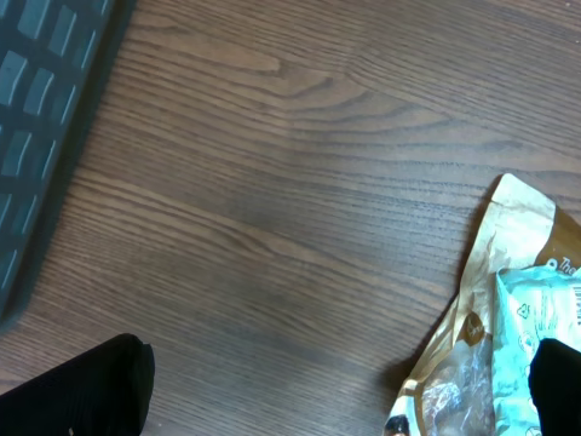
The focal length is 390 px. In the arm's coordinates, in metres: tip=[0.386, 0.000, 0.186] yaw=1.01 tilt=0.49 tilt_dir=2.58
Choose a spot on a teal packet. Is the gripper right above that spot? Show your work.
Teal packet: pixel (563, 316)
Where the gripper would land: (332, 273)
Offset right in the image ~ 0.141 m
Offset up in the image ~ -0.020 m
Image right, in the arm's axes = (cos(yaw), sin(yaw)) = (cos(1.01), sin(1.01)) = (0.532, 0.847)
Image up, in the arm's axes = (-sin(yaw), cos(yaw)) = (-0.847, 0.532)
Move = offset right * image right + offset up * image up = 0.141 * (0.532, 0.847) + (-0.020) * (-0.847, 0.532) = (0.092, 0.109) m
New position = tip + move = (0.386, 0.000) + (0.092, 0.109) = (0.478, 0.109) m
Distance to move = sqrt(0.092**2 + 0.109**2) = 0.143 m
Lined up (within 0.02 m)? 0.143 >= 0.02, so no
